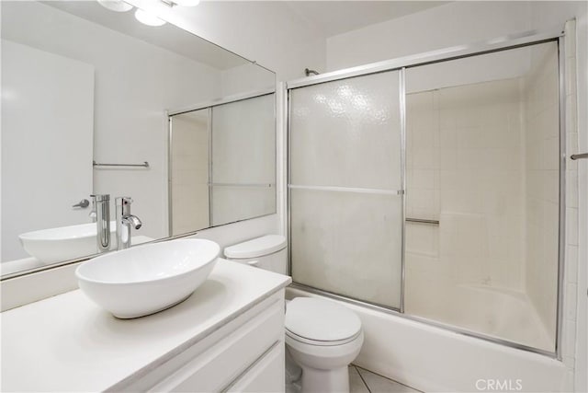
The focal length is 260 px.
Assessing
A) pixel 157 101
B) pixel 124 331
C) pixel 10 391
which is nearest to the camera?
pixel 10 391

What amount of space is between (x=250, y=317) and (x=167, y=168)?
2.69 ft

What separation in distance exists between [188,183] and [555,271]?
1.87m

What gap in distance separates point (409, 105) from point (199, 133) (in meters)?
1.83

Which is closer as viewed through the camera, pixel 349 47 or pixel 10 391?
pixel 10 391

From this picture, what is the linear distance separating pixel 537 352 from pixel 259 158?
1836mm

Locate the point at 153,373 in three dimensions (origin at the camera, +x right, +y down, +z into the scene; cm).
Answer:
(-31, 39, 57)

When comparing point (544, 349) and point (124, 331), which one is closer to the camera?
point (124, 331)

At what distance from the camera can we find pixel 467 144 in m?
2.15

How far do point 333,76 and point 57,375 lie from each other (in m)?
1.84

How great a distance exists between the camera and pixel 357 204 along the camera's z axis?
1.76 m

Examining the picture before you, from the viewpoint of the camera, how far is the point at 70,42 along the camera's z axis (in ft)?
3.09

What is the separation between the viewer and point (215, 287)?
2.98 ft

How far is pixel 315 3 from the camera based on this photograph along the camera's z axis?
2.00 metres

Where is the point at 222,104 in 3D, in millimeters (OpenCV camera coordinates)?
(-428, -552, 1580)

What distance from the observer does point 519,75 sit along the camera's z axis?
189 centimetres

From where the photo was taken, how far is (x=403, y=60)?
1.51 metres

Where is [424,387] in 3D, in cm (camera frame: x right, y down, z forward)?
(73, 107, 147)

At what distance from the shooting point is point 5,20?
79 cm

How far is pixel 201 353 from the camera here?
68 cm

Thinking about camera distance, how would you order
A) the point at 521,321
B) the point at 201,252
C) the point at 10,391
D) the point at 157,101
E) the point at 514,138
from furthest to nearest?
the point at 514,138 > the point at 521,321 > the point at 157,101 > the point at 201,252 > the point at 10,391

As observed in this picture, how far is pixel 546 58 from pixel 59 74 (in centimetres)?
224
